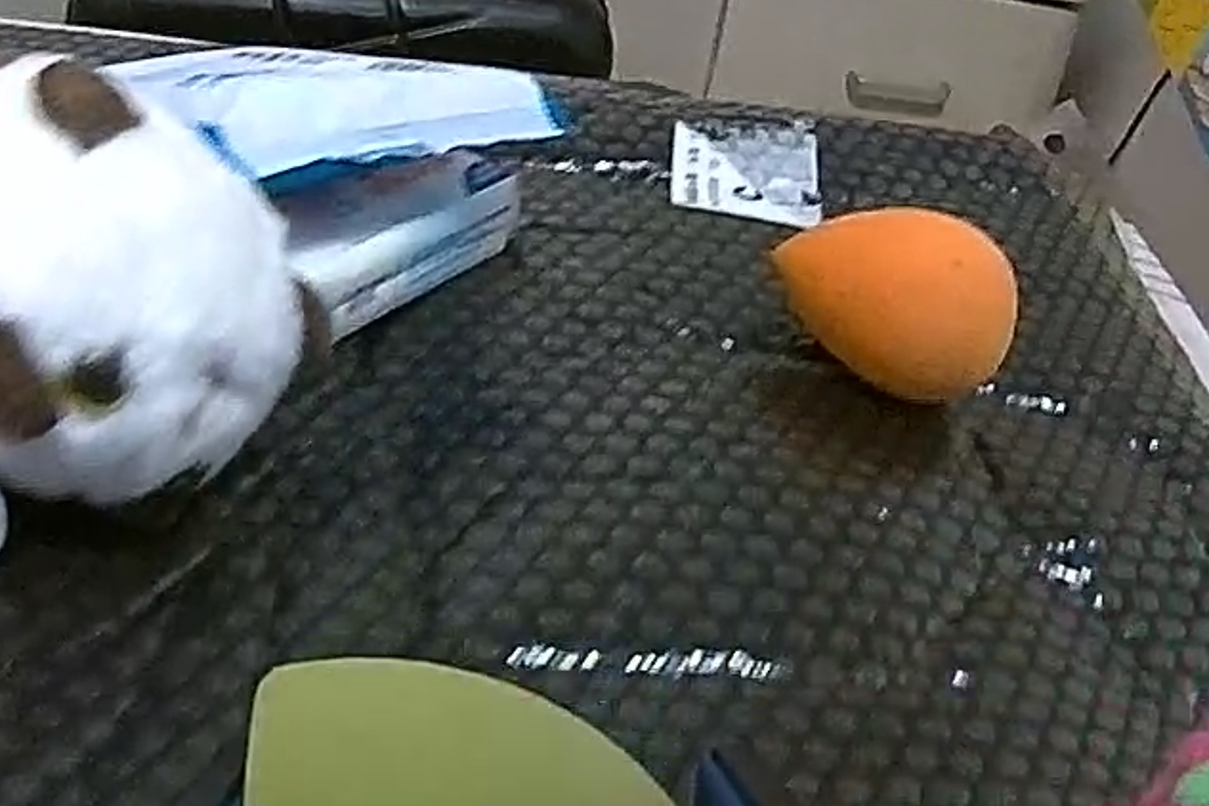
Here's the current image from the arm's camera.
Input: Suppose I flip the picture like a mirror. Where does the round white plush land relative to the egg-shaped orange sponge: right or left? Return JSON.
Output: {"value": "right"}
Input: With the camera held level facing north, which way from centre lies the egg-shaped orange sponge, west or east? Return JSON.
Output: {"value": "east"}
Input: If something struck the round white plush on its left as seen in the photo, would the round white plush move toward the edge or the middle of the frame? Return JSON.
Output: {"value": "the middle"}
